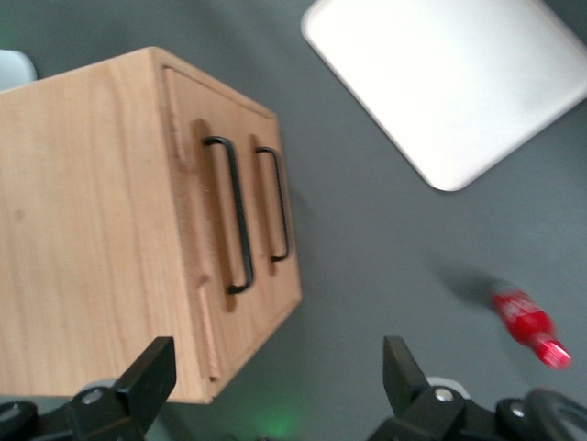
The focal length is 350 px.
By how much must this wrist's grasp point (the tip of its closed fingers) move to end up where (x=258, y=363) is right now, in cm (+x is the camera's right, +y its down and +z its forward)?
(-6.8, 22.8, 54.0)

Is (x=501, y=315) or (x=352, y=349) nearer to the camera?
(x=501, y=315)

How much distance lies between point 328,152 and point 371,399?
1.469 feet

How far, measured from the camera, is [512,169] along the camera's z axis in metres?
0.54

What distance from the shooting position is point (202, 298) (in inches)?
13.56

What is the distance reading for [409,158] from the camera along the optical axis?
0.58 metres

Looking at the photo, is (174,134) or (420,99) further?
(420,99)

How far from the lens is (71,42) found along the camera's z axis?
2.463ft

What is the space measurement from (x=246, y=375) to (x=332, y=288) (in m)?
0.26

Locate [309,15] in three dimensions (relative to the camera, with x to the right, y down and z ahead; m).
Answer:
(0.020, -0.351, 0.600)

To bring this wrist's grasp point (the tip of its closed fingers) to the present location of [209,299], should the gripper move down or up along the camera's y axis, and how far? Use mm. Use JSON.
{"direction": "down", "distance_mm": 24}

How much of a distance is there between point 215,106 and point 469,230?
426 mm

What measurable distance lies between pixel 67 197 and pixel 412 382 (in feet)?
1.24

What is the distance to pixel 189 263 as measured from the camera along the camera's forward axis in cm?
33.3

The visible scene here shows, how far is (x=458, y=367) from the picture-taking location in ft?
1.93

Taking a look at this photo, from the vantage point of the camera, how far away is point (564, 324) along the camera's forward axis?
21.13 inches

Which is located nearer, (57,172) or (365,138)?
(57,172)

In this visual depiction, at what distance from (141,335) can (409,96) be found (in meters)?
0.51

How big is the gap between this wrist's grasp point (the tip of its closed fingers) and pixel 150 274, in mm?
223

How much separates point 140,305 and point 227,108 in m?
0.25

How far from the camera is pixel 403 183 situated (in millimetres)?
585

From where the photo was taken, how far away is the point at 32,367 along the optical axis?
1.299 feet

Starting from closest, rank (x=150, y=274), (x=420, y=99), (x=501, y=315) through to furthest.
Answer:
(x=150, y=274) < (x=501, y=315) < (x=420, y=99)

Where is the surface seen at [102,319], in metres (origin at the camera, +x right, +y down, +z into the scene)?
(-0.200, 0.101, 0.359)

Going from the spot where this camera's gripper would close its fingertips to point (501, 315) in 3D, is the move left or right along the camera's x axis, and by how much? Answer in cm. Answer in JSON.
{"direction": "right", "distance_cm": 30.7}

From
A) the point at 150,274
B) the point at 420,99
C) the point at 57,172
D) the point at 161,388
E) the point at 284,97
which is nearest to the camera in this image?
the point at 161,388

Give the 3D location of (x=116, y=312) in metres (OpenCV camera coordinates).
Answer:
(-0.182, 0.092, 0.352)
